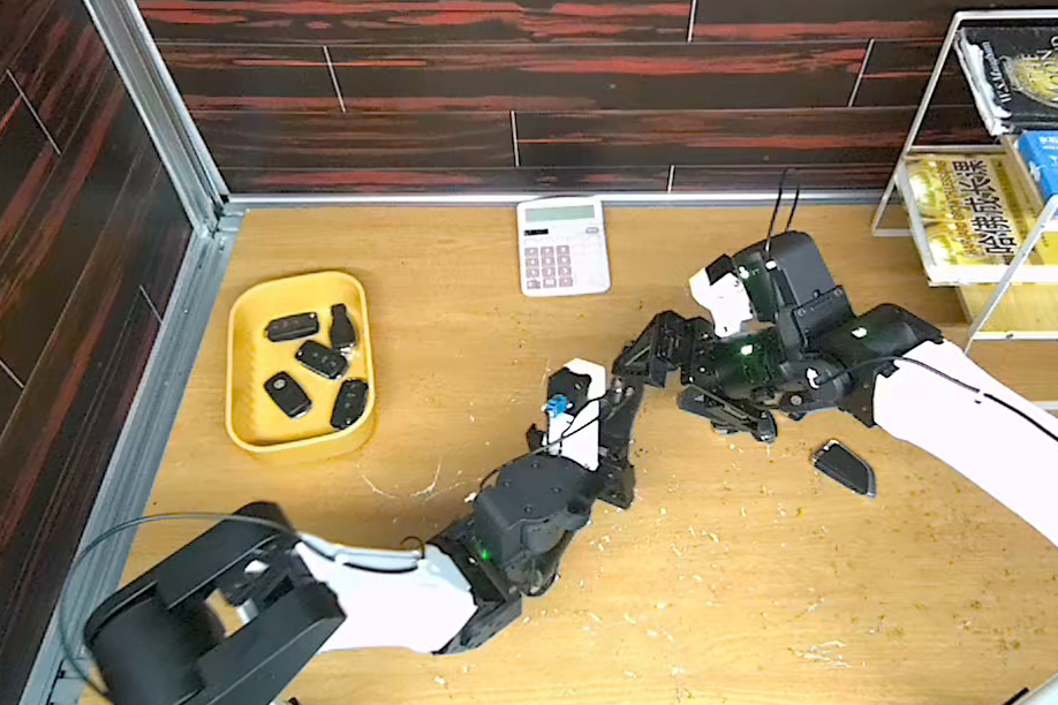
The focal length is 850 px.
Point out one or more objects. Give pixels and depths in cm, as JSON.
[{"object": "white calculator", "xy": [564, 242], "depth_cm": 116.0}, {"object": "yellow book", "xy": [973, 207], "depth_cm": 96.0}, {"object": "black book gold emblem", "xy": [1028, 77], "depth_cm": 85.4}]
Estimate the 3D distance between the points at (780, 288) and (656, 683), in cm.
43.1
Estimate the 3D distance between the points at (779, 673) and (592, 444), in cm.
32.5
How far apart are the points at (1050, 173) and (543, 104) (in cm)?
60.6
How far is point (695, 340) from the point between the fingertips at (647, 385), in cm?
11.0
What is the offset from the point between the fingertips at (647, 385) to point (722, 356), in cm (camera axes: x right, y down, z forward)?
5.6, -3.6, -9.8
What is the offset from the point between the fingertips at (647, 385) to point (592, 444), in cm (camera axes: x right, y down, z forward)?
-5.5, 3.9, -9.8
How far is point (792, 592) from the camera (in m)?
0.88
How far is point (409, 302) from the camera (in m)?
1.12
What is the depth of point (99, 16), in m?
0.99
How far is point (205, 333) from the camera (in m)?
1.09
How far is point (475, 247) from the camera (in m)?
1.19
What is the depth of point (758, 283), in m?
0.67
